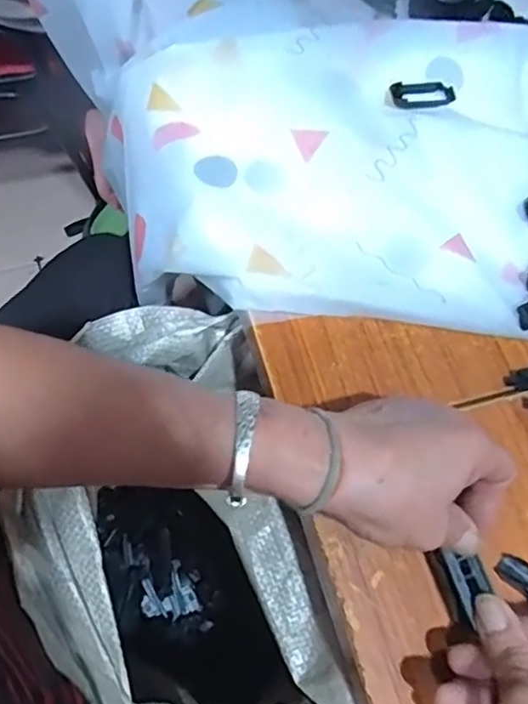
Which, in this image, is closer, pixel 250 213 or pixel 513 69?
pixel 250 213

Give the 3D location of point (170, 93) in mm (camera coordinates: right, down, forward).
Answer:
(-74, -204, 467)

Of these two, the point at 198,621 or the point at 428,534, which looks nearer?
the point at 428,534

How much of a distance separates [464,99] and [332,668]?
0.423 metres

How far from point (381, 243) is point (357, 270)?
29 mm

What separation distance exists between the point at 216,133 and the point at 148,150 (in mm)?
53

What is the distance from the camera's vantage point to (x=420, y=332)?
0.422 meters

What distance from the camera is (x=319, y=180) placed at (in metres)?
0.429

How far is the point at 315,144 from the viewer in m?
0.434

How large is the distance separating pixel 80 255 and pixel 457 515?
40.6cm

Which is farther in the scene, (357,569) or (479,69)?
(479,69)

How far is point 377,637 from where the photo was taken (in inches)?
13.73

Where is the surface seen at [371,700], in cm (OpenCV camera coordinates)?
(5.8, 18.9, 34.0)

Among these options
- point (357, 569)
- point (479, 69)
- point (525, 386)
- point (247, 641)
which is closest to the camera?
point (357, 569)

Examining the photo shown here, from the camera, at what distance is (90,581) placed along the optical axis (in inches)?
16.67

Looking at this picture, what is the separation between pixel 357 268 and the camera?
41.2cm

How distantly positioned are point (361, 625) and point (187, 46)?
429mm

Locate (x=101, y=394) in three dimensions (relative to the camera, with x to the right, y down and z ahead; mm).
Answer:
(-71, 18, 261)

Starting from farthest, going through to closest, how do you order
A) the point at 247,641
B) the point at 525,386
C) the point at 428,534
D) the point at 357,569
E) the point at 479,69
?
the point at 247,641 > the point at 479,69 > the point at 525,386 > the point at 357,569 > the point at 428,534

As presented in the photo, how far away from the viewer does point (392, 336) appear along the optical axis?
0.417 meters

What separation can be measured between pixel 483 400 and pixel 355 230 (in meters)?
0.141

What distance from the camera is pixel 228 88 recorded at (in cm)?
45.8

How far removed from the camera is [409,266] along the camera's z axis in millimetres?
421
